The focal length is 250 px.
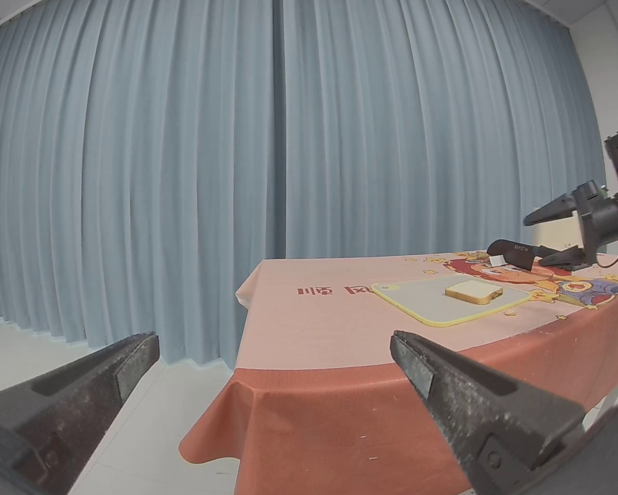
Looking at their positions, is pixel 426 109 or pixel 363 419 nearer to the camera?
pixel 363 419

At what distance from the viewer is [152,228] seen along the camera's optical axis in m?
1.176

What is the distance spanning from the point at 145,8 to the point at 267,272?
1.858 metres

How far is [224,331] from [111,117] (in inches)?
55.80

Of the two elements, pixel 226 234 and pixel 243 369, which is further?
pixel 226 234

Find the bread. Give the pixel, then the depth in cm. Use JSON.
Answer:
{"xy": [475, 292], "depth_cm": 39.5}

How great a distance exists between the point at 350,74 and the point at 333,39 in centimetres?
25.5

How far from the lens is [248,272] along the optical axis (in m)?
1.258

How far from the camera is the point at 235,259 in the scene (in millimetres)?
1241

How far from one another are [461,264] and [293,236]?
767mm

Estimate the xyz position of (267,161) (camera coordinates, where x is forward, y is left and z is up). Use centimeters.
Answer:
(116.2, 19.8, 42.2)

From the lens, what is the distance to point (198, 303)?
4.109 feet

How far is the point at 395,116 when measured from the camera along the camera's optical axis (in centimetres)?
124.0

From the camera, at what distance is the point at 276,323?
334mm

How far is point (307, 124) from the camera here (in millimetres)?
1214

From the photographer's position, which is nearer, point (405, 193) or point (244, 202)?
point (244, 202)

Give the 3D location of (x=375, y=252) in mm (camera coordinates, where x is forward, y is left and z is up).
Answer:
(1352, -360, -30)

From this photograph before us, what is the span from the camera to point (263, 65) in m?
1.103
